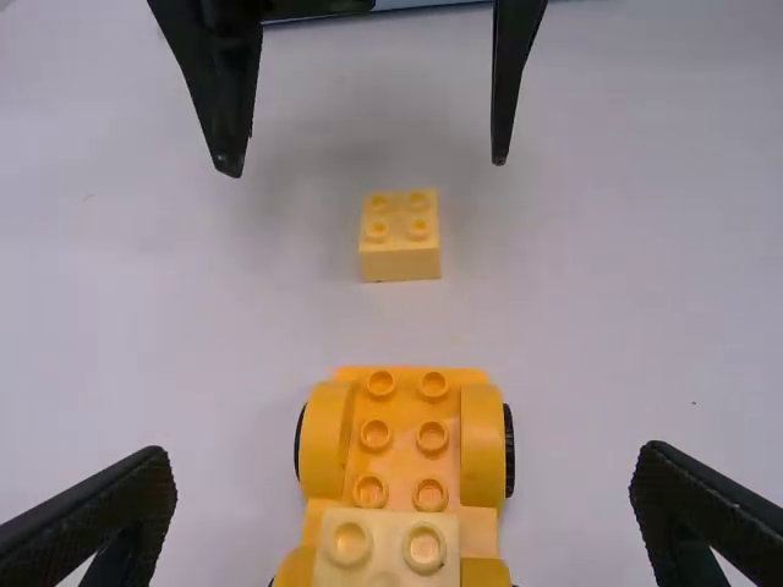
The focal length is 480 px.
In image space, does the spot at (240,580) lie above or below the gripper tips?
below
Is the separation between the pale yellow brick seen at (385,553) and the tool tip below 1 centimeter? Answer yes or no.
no
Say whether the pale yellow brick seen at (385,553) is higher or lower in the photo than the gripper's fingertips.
lower
